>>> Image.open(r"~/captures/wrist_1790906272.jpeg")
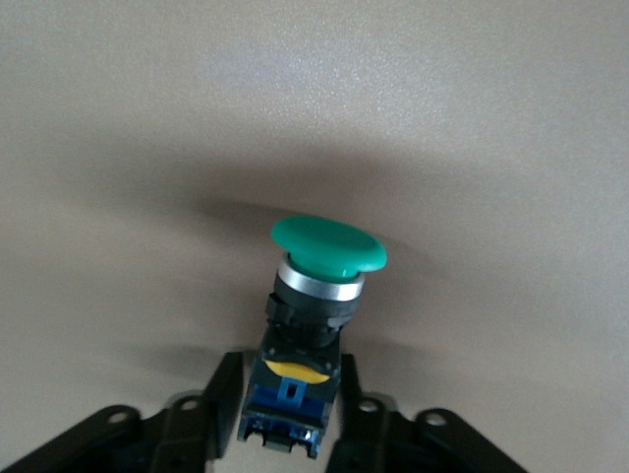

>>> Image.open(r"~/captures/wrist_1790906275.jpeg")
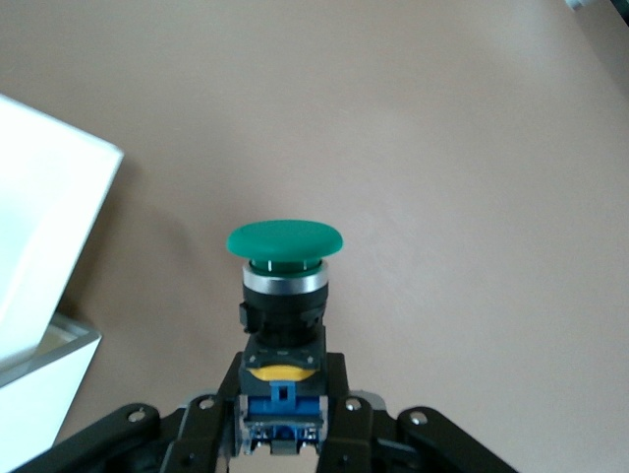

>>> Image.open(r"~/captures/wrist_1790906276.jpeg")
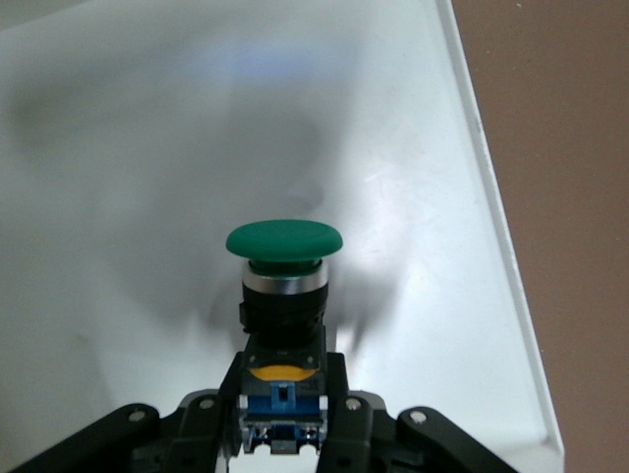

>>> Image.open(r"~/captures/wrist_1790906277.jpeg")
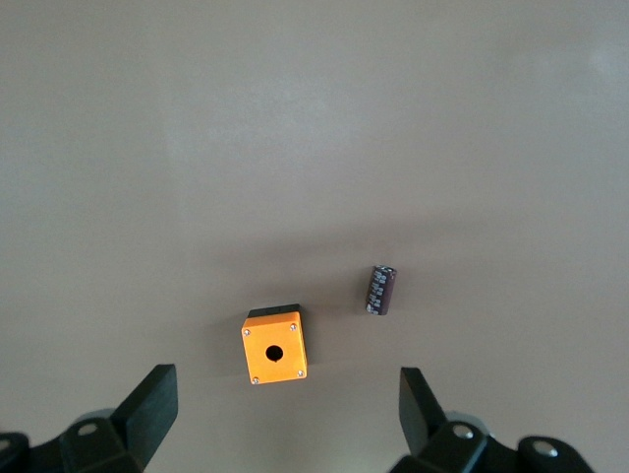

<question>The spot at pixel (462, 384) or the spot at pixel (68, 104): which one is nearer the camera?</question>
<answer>the spot at pixel (68, 104)</answer>
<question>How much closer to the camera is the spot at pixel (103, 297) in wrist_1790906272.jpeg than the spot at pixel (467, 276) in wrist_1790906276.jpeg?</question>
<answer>0.050 m</answer>
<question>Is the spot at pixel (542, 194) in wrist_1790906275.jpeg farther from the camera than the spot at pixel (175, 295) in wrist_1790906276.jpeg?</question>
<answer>yes</answer>
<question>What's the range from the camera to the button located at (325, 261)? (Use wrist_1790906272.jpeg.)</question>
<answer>about 0.115 m</answer>
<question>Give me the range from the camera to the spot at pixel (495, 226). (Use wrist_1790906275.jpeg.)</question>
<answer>about 0.373 m</answer>
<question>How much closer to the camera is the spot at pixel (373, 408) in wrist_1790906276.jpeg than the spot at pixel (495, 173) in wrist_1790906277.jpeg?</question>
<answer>0.387 m</answer>
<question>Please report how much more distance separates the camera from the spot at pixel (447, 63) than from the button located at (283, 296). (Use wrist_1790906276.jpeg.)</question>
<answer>about 0.074 m</answer>
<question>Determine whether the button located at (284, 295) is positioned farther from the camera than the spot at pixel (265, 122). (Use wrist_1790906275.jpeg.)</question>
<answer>no</answer>
